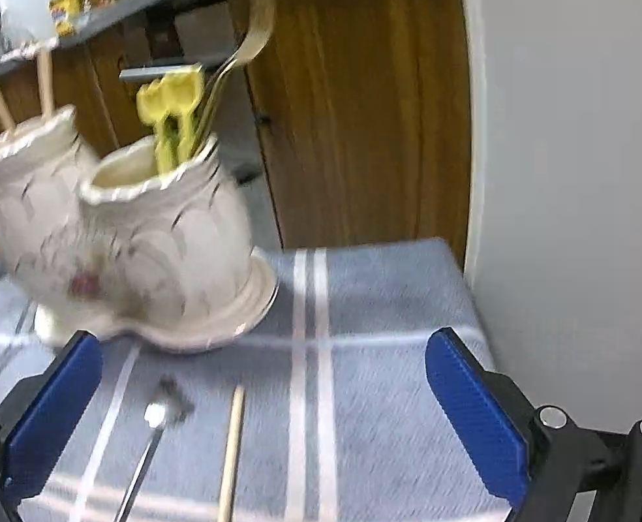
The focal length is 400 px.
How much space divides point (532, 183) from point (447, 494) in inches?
6.98

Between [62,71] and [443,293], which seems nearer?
[443,293]

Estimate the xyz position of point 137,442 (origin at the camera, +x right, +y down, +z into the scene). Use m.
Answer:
(-0.097, 0.104, 0.190)

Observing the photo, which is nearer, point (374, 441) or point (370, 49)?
point (374, 441)

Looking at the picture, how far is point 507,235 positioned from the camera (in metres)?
0.254

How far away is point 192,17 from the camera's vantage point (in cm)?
58.3

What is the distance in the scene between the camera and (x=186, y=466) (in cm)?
17.8

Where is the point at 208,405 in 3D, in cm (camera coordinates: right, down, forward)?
(-6.1, 8.3, 21.0)

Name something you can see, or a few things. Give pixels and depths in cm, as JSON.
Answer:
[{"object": "spoon", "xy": [133, 482], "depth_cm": 16.8}, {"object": "chopstick", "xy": [224, 508], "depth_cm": 15.8}]

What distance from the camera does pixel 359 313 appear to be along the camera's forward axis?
255 mm

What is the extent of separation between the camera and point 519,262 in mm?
253

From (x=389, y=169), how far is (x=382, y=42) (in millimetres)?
148

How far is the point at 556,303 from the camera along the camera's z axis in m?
0.238

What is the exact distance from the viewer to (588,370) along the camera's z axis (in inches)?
9.07

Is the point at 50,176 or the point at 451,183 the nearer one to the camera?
the point at 50,176

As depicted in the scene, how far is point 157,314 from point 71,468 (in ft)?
0.353

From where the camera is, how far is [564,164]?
19.2 centimetres

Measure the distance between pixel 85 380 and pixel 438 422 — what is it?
0.162 m
